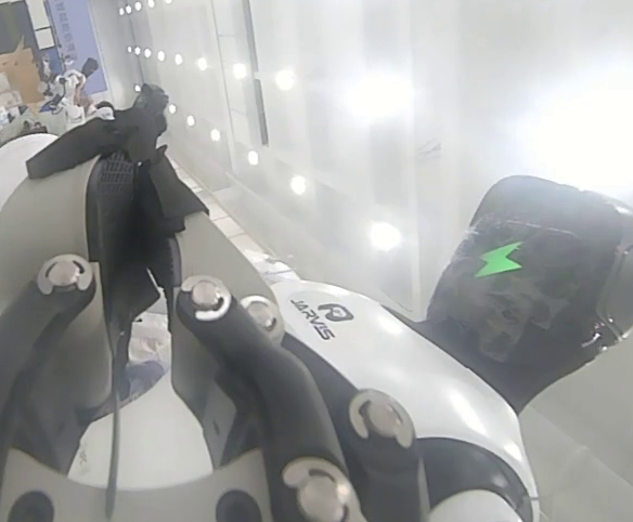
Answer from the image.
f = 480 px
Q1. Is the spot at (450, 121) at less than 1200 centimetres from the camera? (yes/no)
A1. Yes

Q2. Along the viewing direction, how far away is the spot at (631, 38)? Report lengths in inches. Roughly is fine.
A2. About 156 inches

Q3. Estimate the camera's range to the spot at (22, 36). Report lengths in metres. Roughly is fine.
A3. About 2.71 metres

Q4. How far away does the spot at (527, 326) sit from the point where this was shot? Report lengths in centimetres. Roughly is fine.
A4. About 63 centimetres

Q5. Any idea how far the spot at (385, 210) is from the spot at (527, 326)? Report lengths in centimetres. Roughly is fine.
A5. About 552 centimetres

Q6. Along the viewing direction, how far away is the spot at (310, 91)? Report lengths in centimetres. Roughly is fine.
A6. About 637 centimetres

